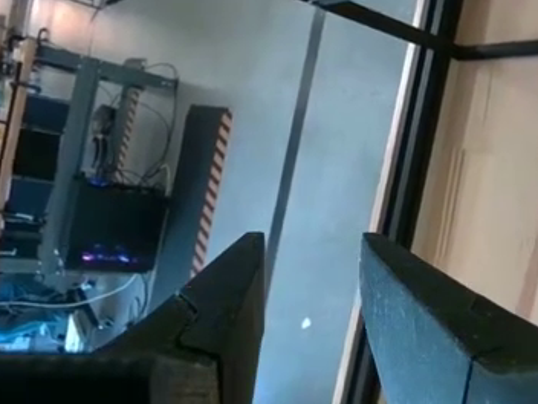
In which lateral direction, left or right, does the black metal frame rail at (404, 196) sit relative to the gripper?

My answer: right.

